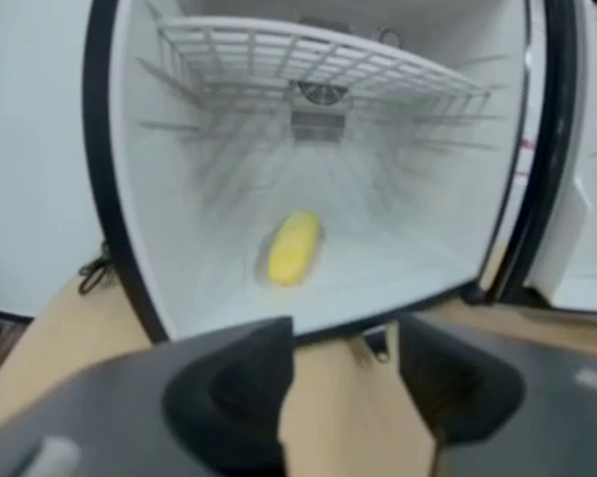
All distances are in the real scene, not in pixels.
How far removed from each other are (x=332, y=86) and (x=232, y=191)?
0.216 metres

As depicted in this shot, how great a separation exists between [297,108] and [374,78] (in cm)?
12.3

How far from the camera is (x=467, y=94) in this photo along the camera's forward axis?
0.196 meters

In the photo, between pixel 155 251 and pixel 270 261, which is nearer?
pixel 155 251

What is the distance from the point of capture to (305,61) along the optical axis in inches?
7.20

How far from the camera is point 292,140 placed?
1.029ft

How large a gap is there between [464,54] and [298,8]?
24.9 cm

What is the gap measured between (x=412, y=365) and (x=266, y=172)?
1.007 ft

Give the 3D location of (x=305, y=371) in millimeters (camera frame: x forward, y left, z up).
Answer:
(216, -3, -138)

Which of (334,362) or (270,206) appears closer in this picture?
(334,362)

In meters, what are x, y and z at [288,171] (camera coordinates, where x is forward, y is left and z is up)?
(0.333, 0.018, 0.103)

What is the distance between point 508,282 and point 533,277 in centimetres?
3.2

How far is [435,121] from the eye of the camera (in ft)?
0.877

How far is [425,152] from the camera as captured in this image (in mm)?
302

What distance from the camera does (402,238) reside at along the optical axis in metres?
0.348

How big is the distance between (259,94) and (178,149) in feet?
0.513

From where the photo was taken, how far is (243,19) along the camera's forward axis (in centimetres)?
11.2

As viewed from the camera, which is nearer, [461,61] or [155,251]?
[155,251]

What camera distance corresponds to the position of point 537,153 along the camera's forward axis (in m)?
0.139

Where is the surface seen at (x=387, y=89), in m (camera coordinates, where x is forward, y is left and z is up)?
(0.263, -0.126, 0.222)

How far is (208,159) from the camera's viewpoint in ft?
0.944
